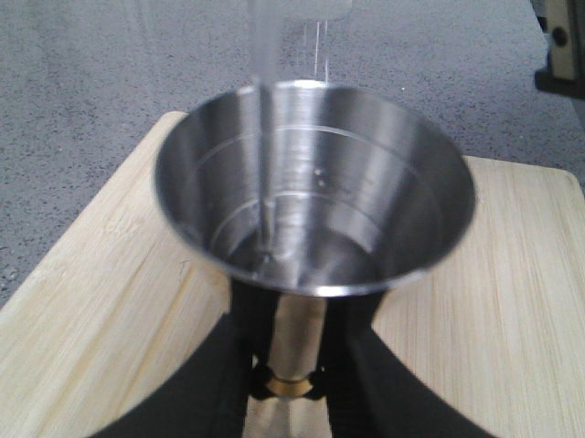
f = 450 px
(1) What's the camera's distance to the jigger at <315, 187>?
Solution: Approx. 0.094 meters
(2) I'm trying to tell which is farther from the camera, the spot at <249, 30> or the spot at <78, 395>.
Solution: The spot at <249, 30>
(3) Next, the distance between the spot at <98, 421> and the jigger at <315, 187>.
Solution: Approx. 0.134 meters
(4) Report the depth value at the spot at <98, 421>.
Solution: Approx. 0.167 meters
(5) Let me know the depth of the spot at <327, 149>.
Solution: Approx. 0.089 meters
(6) Which is farther away in this picture, the spot at <66, 407> or the spot at <110, 236>?
Solution: The spot at <110, 236>
(7) How far does the spot at <313, 90> lie from the point of view of this shot?
Solution: Approx. 0.084 meters
